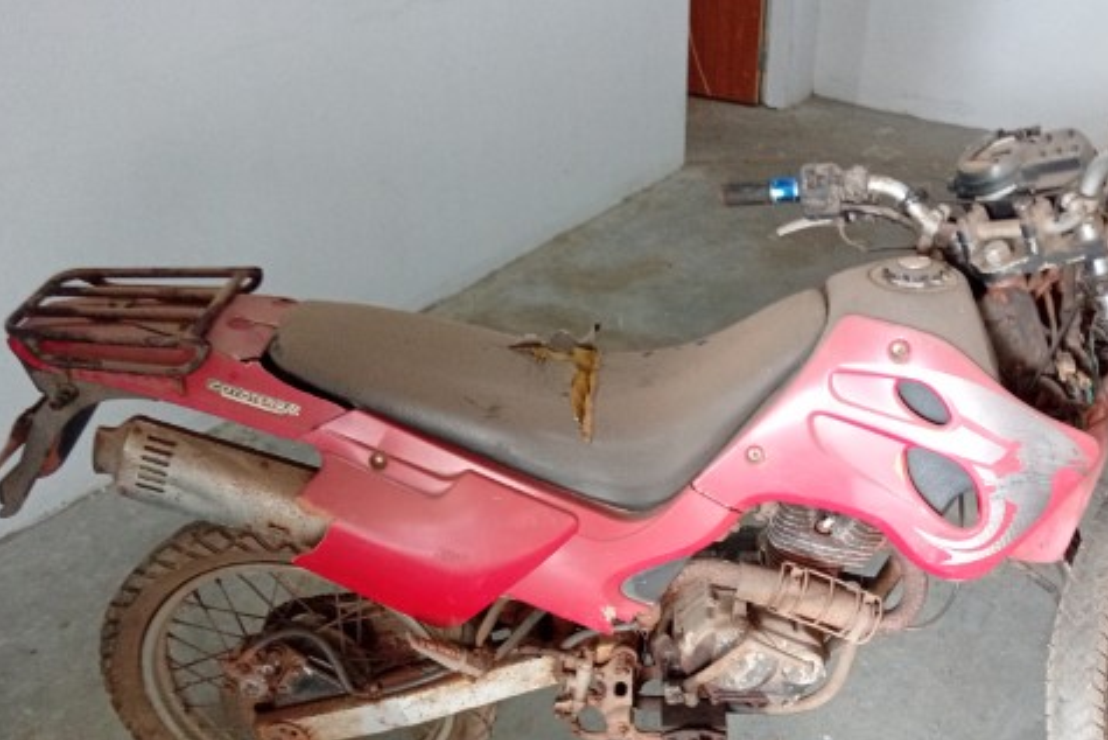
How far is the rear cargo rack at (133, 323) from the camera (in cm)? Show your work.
Endpoints: (5, 328), (262, 272)
True span ≈ 35.0 cm
Apparent span = √((262 - 5)² + (328 - 272)²) = 263 px
Focal length ≈ 1120 px
Depth = focal length · true span / apparent span = 1120 · 35.0 / 263 = 149.0 cm
